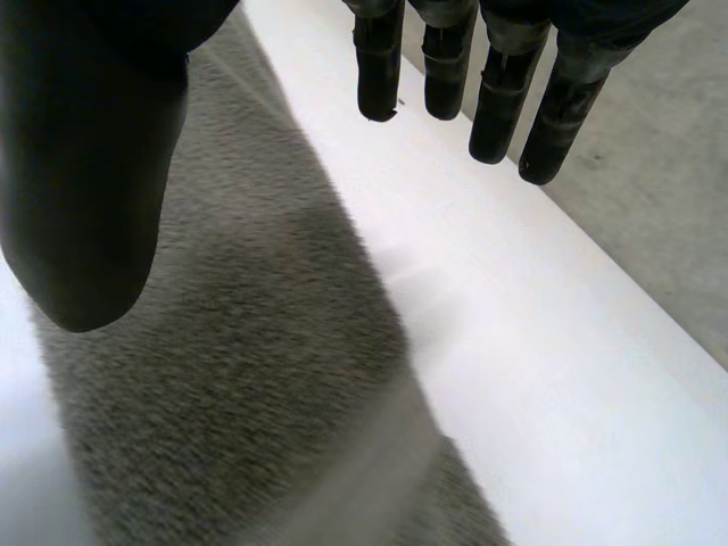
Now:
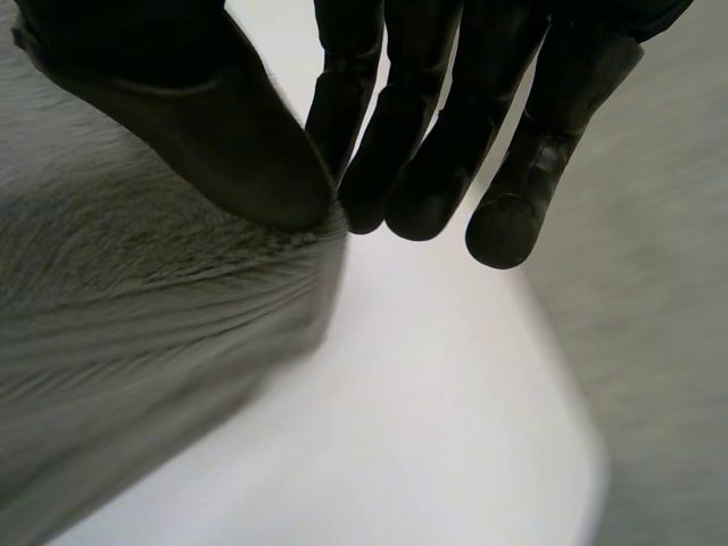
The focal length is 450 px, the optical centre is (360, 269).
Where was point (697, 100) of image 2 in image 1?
out of view
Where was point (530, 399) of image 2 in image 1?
[712, 404]
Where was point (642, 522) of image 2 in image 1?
out of view
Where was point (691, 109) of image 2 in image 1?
out of view
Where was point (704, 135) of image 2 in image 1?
out of view
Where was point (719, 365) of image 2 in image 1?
out of view
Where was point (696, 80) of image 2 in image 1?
out of view
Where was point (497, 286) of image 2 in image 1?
[618, 291]
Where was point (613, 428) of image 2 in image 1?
out of view
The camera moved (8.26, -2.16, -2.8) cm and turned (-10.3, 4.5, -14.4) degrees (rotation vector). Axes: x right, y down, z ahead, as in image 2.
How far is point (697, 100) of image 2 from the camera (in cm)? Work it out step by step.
In image 1: out of view, so can't triangulate
Depth ≈ 48.0 cm
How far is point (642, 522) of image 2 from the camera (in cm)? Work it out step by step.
In image 1: out of view, so can't triangulate
Depth ≈ 60.6 cm
